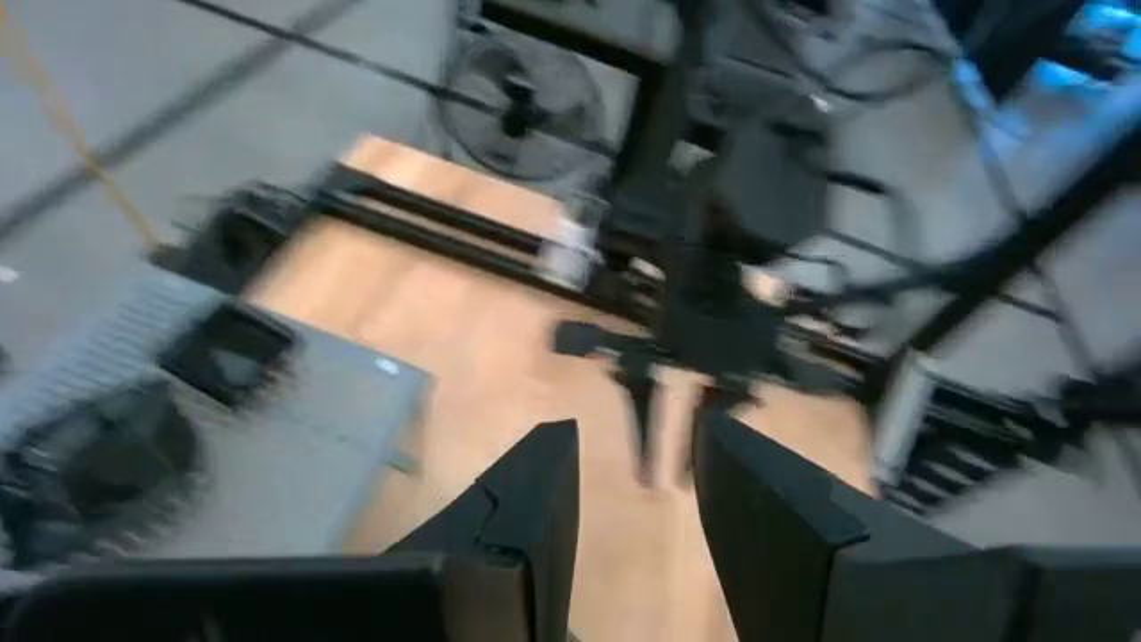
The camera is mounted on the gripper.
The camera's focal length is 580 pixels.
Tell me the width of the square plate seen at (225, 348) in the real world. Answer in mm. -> 63
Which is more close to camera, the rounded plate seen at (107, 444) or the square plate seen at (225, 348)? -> rounded plate
